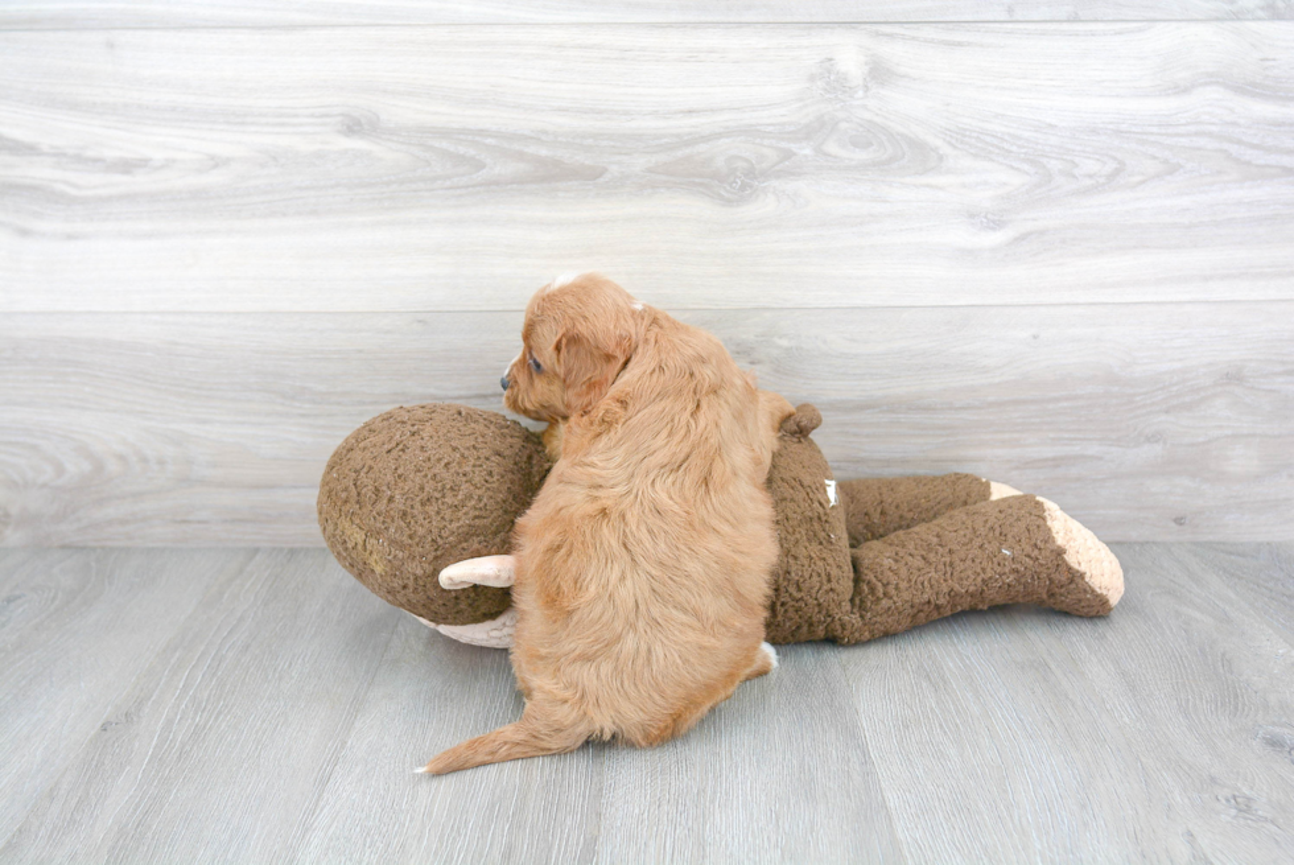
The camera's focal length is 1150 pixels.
How wide must the gripper open to fit around the stuffed animal toy at <827, 535>? Measure in cm. Round it.
=> 14 cm
How wide must the gripper open to fit around the puppy at <633, 528>? Measure in cm. Round it.
=> 14 cm
When you look at this picture and think about how far things are from the camera, which would you say is nearer, the puppy at <633, 528> or the stuffed animal toy at <827, 535>?
=> the puppy
Need the stuffed animal toy at <827, 535>'s length. Measure in cm. Round it.
=> 51 cm
